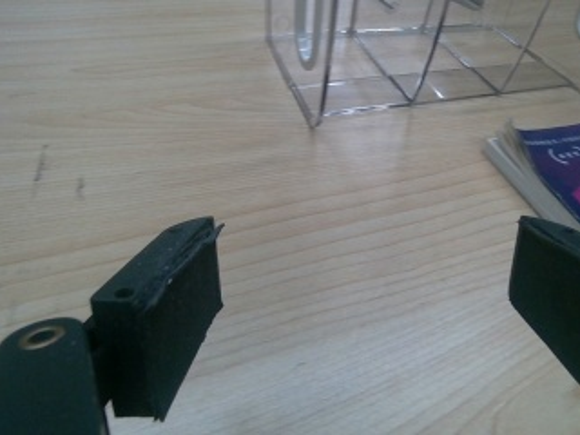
Question: Can you tell how far point (x=196, y=361) is from the camera?
Answer: 15.9 cm

Question: I need the actual distance from point (x=321, y=290) to point (x=33, y=305), not the on-screen one.
Answer: 12.1 cm

Question: Say which is more distant from the camera: point (x=169, y=29) or point (x=388, y=95).
Answer: Point (x=169, y=29)

Question: what's the real distance point (x=196, y=361) to point (x=564, y=158)
Answer: 23.8 cm

Question: How far away does point (x=575, y=124) sit from the point where this was shot?
Answer: 27.5 cm

Question: Measure the straight-line distance from point (x=575, y=124) to point (x=388, y=95).
Answer: 14.3 cm

Question: How far is point (x=321, y=290) from where the picture was taken?
Answer: 18.1 cm

